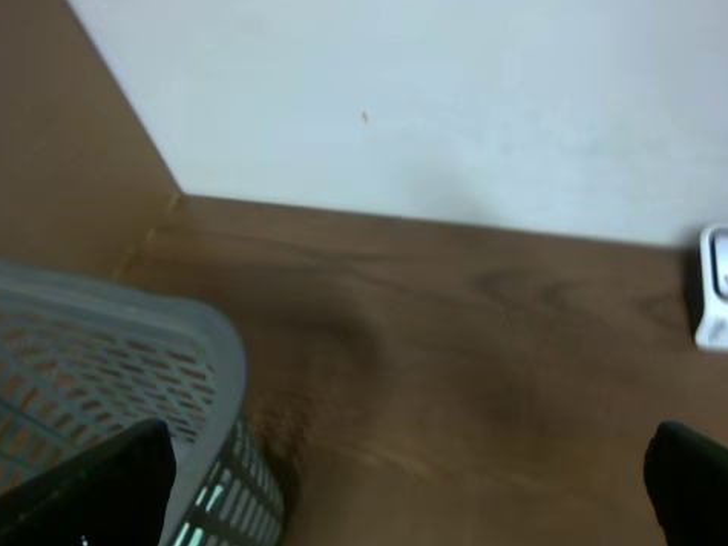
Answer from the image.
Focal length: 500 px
Determine whether the grey basket located at <65, 364> is positioned at a distance of less than 20 centimeters from the camera. -> no
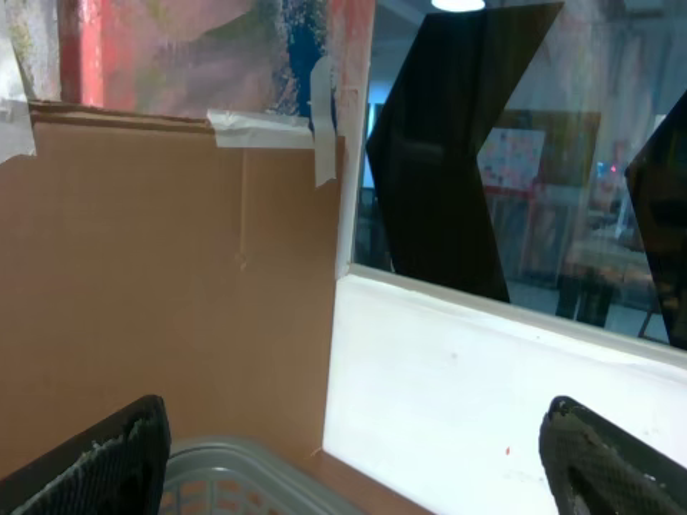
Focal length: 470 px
Determine whether the brown cardboard wall located at <106, 286> is positioned at a distance of less than 25 centimeters from the camera. -> no
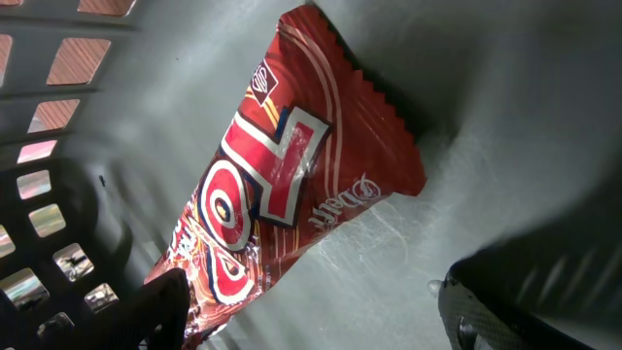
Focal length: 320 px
Determine whether the red snack packet located at <282, 185> is positioned at a distance of less than 14 centimeters from the camera. -> yes
